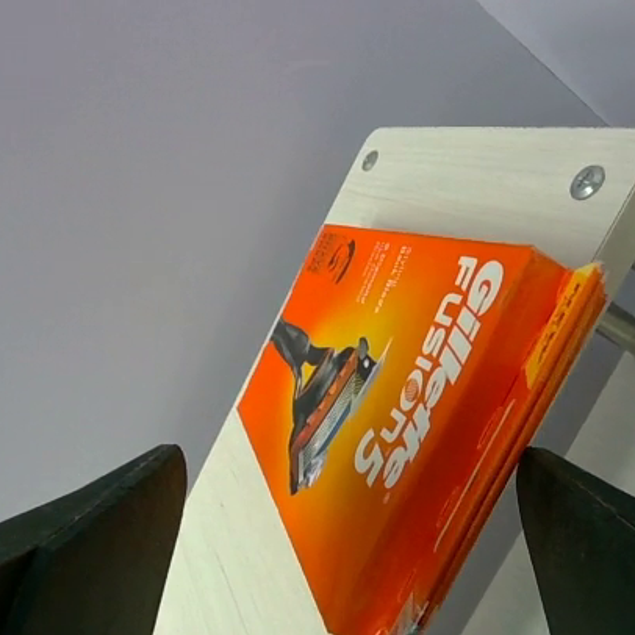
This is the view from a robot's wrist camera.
Could you estimate how far the pile orange pack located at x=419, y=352 is from the fingertips of the gripper? -> 41mm
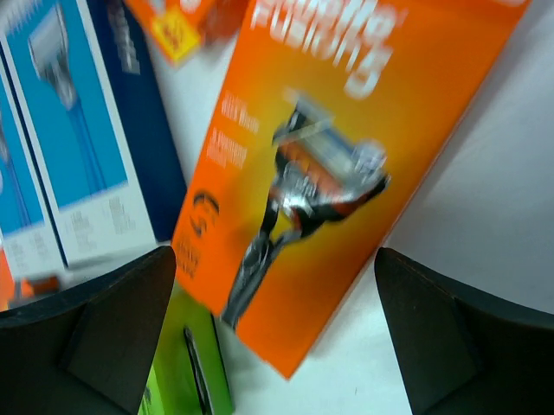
Could you estimate how far the orange pack located at x=344, y=95 is from the fingertips of the gripper? -> 71mm
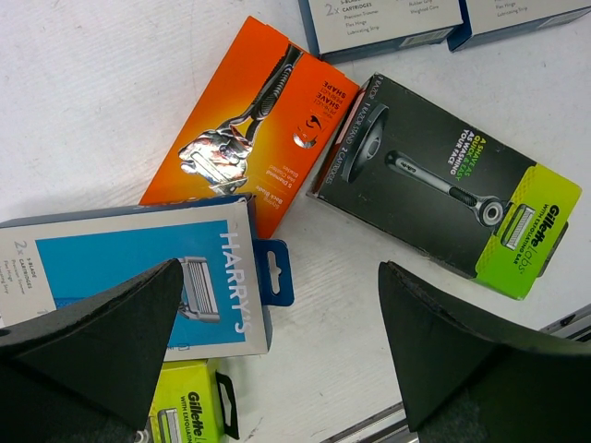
Could you estimate how far the top orange pack located at x=273, y=103 is from the fingertips of the gripper? -> 165mm
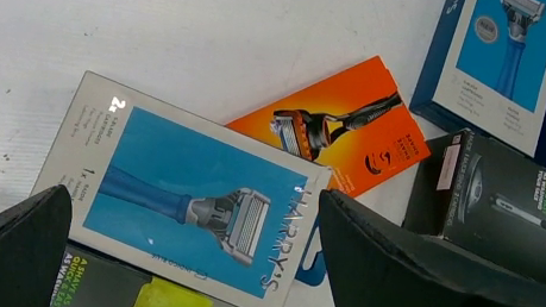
Could you estimate how far the light blue pack located at x=488, y=74 is from the fingertips of the gripper? -> 383mm
